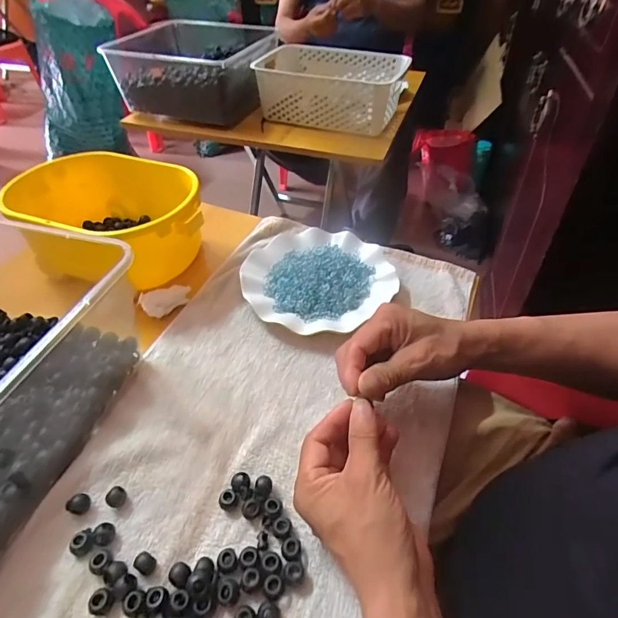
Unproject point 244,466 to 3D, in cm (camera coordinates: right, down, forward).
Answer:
(-5.5, 13.4, 38.1)

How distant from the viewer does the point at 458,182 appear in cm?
148.2

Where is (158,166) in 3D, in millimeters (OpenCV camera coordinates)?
(-201, -192, 566)

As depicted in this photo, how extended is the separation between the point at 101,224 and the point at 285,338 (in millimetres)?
346

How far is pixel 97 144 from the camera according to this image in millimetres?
1502

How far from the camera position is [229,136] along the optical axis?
0.876 m

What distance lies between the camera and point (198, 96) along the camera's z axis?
2.811ft

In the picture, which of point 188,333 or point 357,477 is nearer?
point 357,477

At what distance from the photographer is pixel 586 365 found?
381mm

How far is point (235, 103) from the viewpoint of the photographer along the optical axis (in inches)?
34.09

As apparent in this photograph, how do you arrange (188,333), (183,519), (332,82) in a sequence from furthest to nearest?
(332,82), (188,333), (183,519)

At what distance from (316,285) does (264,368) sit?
12.1 cm

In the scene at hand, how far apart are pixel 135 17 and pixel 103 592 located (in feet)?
5.704

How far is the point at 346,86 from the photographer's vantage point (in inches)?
31.36

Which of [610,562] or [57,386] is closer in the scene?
[610,562]

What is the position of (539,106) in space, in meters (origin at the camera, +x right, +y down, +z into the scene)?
(0.442, -0.389, 0.784)

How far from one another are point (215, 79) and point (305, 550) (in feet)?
2.661

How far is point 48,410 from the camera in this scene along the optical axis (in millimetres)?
397

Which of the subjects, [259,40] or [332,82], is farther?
[259,40]

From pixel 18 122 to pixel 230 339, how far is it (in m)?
2.415

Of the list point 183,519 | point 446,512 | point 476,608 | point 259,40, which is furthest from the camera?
point 259,40

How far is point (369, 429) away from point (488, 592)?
0.126 m

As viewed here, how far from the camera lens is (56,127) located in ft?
4.848
